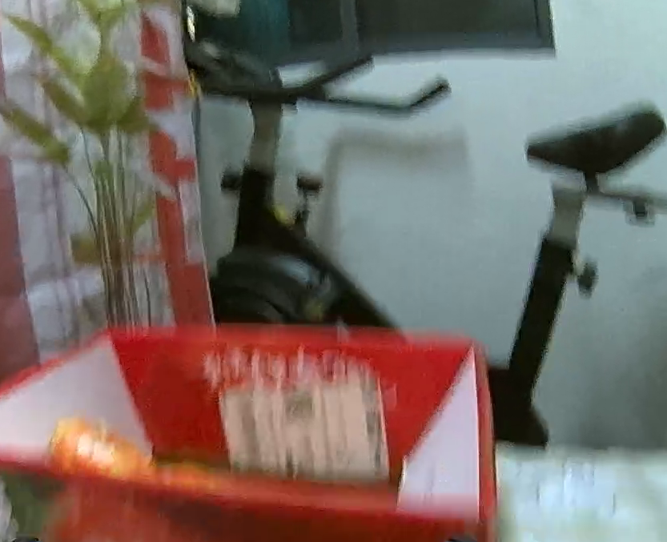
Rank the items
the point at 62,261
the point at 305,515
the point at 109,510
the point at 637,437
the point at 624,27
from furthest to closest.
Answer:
the point at 637,437 → the point at 624,27 → the point at 62,261 → the point at 109,510 → the point at 305,515

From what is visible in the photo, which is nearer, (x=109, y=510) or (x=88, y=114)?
(x=109, y=510)

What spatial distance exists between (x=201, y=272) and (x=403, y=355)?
2.450ft

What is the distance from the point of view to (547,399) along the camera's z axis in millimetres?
1251

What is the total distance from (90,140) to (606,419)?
1.152 metres

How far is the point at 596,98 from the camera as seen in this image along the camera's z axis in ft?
3.679

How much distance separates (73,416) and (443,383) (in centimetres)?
27.7

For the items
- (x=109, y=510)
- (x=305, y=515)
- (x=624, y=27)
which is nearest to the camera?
(x=305, y=515)

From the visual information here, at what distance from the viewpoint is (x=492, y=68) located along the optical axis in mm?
1211

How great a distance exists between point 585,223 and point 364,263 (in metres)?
0.515

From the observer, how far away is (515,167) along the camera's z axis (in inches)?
48.09

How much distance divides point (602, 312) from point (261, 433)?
0.954 m

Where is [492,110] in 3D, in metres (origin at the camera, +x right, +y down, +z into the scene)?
(0.342, -0.350, 1.224)

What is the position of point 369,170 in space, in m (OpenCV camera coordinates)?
(0.085, -0.231, 1.367)

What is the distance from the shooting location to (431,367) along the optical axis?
0.427m

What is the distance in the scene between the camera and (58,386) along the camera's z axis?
1.320ft

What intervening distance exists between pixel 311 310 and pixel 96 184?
464 mm

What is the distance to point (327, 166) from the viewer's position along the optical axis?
4.639ft

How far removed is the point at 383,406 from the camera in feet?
1.433

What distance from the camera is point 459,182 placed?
1279 mm

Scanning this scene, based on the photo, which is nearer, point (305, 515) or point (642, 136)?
point (305, 515)

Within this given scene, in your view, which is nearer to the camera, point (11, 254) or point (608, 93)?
point (11, 254)

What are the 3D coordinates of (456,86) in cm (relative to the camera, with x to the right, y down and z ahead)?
(27.1, -40.7, 125.1)
